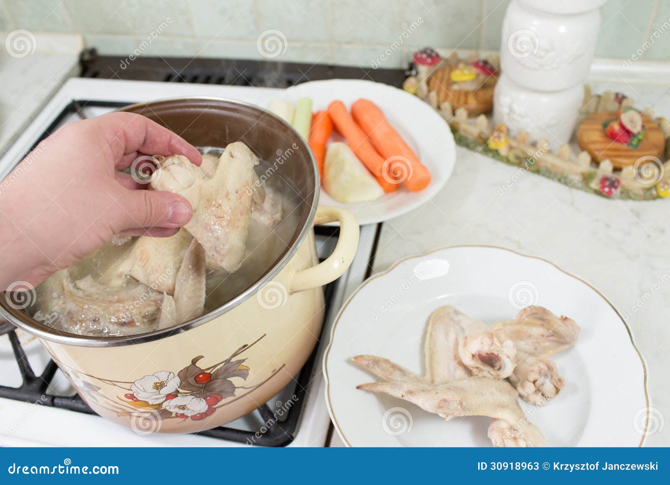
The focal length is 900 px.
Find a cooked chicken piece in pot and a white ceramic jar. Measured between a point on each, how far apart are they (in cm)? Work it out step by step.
Cooked chicken piece in pot: at (99, 306), depth: about 71.3 cm
White ceramic jar: at (537, 110), depth: about 91.6 cm
Gap in the image plane: about 43.5 cm
Depth gap = 91.6 - 71.3 = 20.3 cm
Total distance = sqrt(gap in the image plane^2 + depth gap^2) = sqrt(43.5^2 + 20.3^2) = 48.0 cm
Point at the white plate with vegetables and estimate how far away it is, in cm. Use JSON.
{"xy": [370, 145], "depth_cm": 95.0}
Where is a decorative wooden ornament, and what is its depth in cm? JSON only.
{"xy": [616, 148], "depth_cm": 90.5}
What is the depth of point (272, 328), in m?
0.699
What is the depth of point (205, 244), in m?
0.705
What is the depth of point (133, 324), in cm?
70.8
